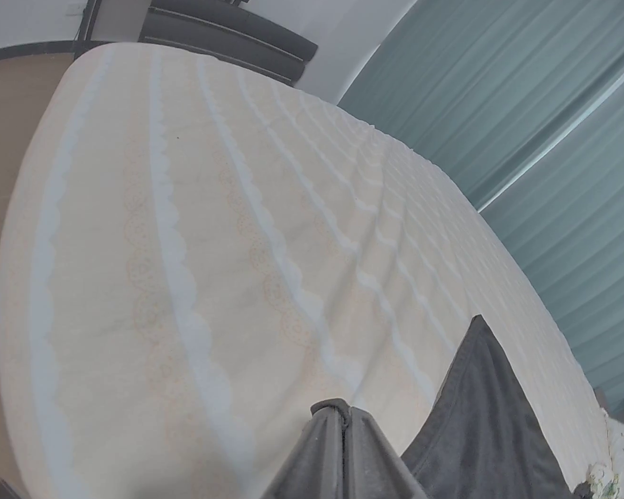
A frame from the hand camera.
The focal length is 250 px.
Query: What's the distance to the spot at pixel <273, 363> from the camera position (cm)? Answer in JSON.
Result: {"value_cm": 12.7}
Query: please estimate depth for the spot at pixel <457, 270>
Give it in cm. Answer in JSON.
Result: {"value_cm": 36.9}
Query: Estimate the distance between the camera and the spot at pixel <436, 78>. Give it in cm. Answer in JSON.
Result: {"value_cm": 146.1}
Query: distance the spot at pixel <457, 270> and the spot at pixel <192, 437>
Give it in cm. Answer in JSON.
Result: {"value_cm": 41.6}
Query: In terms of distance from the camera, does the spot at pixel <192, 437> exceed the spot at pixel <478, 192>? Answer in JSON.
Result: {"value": false}
